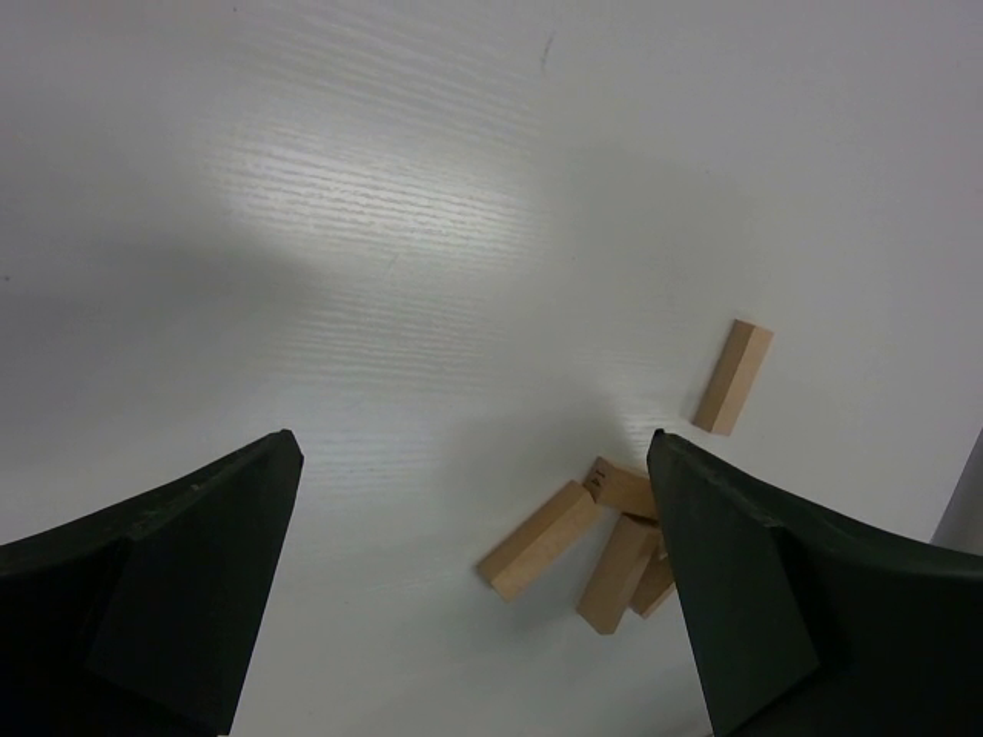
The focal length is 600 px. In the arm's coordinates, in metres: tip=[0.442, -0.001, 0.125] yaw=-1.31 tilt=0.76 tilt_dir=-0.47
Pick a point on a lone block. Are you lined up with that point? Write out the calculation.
Lone block: pixel (733, 376)
Where the gripper would land if lowered vertically: (325, 336)
Offset right in the image ≈ 0.255 m
Offset up in the image ≈ -0.066 m
Image right, in the arm's axes = (cos(yaw), sin(yaw)) = (cos(-1.31), sin(-1.31)) = (0.258, -0.966)
Image up, in the arm's axes = (-sin(yaw), cos(yaw)) = (0.966, 0.258)
Move = offset right · image right + offset up · image up = 0.255 · (0.258, -0.966) + (-0.066) · (0.966, 0.258) = (0.002, -0.263) m
Target = tip + move = (0.442, -0.001) + (0.002, -0.263) = (0.444, -0.264) m
Distance to move = √(0.002² + (-0.263)²) = 0.263 m
Lined up (within 0.02 m)? 0.263 ≥ 0.02, so no
